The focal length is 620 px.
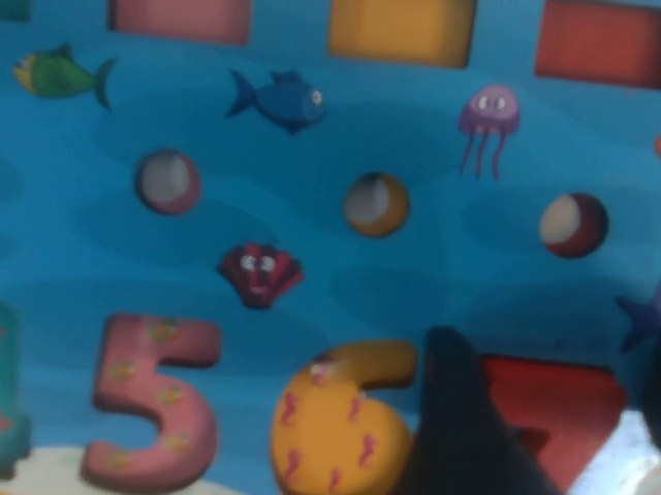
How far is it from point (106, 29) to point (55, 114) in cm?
2.0

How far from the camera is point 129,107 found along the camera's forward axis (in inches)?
4.86

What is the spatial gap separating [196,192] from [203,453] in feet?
0.189

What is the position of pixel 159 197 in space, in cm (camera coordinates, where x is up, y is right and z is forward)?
(1.2, -3.3, 12.7)

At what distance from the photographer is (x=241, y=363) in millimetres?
134

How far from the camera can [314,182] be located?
4.92 inches

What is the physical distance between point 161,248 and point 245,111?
33 millimetres

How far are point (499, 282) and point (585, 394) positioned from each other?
0.090ft

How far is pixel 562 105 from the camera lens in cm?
12.0

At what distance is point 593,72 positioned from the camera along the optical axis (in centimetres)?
12.1

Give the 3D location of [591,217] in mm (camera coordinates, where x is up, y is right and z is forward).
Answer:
(7, 53, 124)

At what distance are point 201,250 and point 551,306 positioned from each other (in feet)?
0.237

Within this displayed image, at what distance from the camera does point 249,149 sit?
124mm

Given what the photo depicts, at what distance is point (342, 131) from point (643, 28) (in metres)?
0.060

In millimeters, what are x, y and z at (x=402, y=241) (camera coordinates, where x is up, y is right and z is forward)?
(3, 16, 127)

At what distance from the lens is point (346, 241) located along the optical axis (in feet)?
0.417

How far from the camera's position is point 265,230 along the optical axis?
0.127 m

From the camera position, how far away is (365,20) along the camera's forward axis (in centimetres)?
12.0
